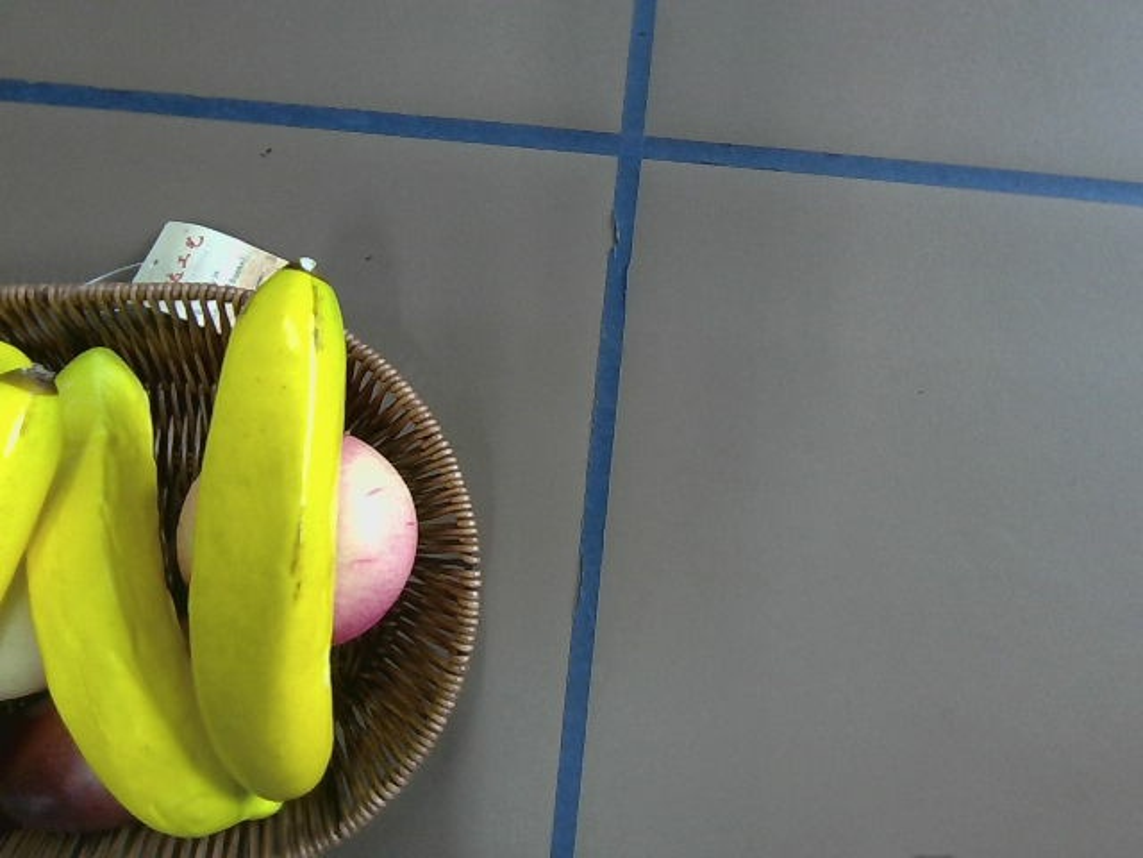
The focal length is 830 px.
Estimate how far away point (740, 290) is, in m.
0.360
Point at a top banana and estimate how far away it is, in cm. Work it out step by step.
Pixel: (272, 460)
Edges: (256, 791), (275, 273)
Size in the image = √((275 - 256)² + (791 - 273)²) = 518 px
True size ≈ 16.0 cm
Depth = focal length × true size / size in the image = 830 × 16.0 / 518 = 25.6 cm
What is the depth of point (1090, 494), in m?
0.357
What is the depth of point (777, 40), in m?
0.363
